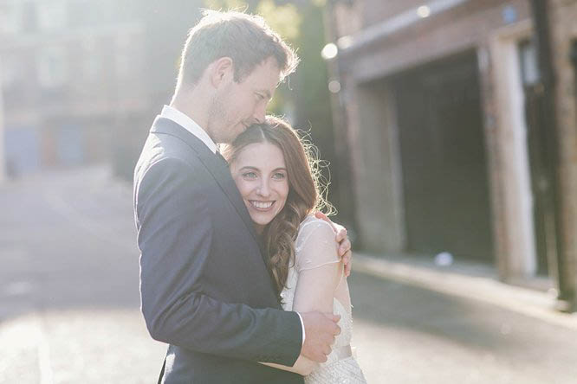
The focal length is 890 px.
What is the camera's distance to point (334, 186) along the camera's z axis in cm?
1969

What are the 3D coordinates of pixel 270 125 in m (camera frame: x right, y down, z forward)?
(-0.05, -0.19, 2.62)

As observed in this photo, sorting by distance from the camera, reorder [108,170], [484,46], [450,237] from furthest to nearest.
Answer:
[108,170], [450,237], [484,46]

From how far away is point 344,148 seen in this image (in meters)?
15.4

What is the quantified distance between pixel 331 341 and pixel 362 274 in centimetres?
970

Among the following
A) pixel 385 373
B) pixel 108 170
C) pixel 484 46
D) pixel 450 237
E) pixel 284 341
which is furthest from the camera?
pixel 108 170

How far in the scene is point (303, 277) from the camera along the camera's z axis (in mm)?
2459

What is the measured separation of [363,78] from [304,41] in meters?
4.78

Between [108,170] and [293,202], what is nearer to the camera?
[293,202]

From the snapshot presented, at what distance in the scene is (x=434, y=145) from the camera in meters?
13.2

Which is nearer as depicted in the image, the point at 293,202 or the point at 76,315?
the point at 293,202

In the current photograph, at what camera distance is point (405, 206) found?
47.6 feet

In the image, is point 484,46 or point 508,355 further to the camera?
point 484,46

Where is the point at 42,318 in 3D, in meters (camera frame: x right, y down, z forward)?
(-2.59, 1.34, 9.43)

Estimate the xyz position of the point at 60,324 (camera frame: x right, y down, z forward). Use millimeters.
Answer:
(-2277, 1326, 8922)

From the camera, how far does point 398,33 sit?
12.9 metres

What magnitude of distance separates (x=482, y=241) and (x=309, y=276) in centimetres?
1011

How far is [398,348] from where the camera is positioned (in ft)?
23.4

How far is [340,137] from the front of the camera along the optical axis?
15.6m

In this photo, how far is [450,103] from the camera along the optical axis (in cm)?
1261

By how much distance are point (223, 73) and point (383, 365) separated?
465 centimetres

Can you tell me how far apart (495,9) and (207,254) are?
893 centimetres

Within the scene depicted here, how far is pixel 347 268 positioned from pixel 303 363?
1.56ft
